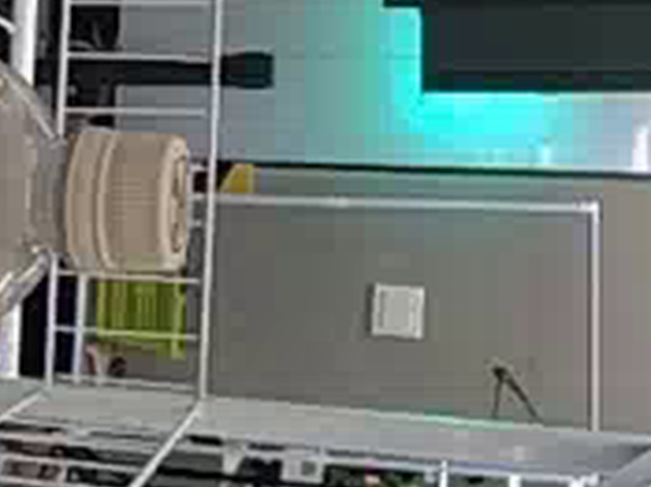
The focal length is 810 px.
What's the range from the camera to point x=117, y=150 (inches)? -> That's 6.3 inches.
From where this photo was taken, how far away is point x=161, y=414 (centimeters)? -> About 37.7 centimeters.
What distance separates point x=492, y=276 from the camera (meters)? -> That's 2.013 meters.
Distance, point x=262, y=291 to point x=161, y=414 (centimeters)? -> It's about 168.7 centimeters.
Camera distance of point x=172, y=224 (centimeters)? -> Estimated at 16.7 centimeters.
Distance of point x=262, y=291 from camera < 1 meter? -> No
